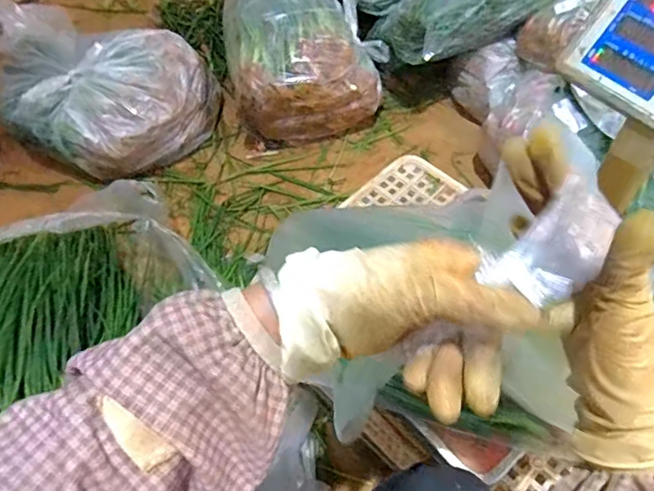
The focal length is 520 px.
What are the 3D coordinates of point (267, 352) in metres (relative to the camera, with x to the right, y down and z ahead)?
(-0.029, 0.053, 0.255)

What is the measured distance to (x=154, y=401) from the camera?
24.0 cm

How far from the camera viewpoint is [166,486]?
0.25 metres

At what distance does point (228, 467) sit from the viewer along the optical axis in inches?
10.61

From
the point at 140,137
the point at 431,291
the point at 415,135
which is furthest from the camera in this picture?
the point at 415,135

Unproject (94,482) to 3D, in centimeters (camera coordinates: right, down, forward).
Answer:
(-10.3, 10.6, 23.6)

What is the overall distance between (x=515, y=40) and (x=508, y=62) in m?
0.05

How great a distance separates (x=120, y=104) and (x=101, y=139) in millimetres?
84

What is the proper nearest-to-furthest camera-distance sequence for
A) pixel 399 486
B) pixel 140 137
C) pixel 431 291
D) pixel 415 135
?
pixel 431 291
pixel 399 486
pixel 140 137
pixel 415 135

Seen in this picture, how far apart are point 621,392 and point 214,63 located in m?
1.29

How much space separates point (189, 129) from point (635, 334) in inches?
41.04

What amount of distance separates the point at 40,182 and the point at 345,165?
71.3cm

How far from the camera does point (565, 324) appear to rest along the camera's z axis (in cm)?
27.5

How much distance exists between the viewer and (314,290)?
245mm

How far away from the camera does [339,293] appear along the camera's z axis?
9.58 inches

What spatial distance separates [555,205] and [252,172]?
3.120ft

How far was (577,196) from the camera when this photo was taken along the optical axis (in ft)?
0.91

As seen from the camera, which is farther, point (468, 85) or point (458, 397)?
point (468, 85)

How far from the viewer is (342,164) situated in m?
1.16

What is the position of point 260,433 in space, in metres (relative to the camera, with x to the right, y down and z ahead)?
(-0.032, 0.091, 0.253)

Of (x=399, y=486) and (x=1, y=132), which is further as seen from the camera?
(x=1, y=132)

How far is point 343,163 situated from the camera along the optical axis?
116.6 centimetres

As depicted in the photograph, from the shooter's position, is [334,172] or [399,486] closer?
[399,486]
